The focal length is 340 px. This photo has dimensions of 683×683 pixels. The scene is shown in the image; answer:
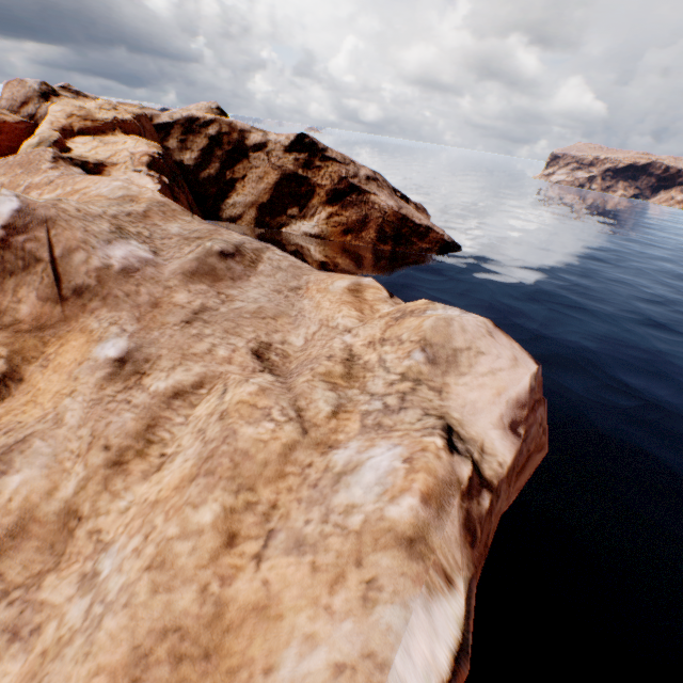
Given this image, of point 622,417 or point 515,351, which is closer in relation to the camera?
point 515,351

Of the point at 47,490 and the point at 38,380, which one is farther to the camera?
the point at 38,380

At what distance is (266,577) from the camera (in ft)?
14.2

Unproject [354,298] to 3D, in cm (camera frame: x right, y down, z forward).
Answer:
(39, -127, 1005)

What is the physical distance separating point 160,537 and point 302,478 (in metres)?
2.14

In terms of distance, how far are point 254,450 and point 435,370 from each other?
3.87 meters

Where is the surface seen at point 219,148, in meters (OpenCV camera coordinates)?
(-13.41, -21.13, 37.47)

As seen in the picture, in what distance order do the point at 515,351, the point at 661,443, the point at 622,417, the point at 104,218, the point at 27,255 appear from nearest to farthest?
1. the point at 515,351
2. the point at 27,255
3. the point at 104,218
4. the point at 661,443
5. the point at 622,417

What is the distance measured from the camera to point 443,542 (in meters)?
4.12

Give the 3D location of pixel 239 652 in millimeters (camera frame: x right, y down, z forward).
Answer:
(-1151, 3514, 3857)

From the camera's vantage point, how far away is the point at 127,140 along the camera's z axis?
2725 centimetres

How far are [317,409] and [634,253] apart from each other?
65.6 metres

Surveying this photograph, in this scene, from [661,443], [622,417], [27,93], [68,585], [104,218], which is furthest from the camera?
[27,93]

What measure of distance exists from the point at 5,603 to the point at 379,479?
5.55 meters

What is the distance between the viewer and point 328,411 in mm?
6473

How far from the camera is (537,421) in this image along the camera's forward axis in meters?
7.04

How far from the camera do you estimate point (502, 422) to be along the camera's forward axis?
252 inches

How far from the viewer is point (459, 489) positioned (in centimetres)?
467

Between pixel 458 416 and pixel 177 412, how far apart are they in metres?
5.53

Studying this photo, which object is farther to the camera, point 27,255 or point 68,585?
point 27,255

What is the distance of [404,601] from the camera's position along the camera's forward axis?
12.2 ft

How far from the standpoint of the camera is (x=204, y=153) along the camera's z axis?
37500mm

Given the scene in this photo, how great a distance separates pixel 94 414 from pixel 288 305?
5.25 metres
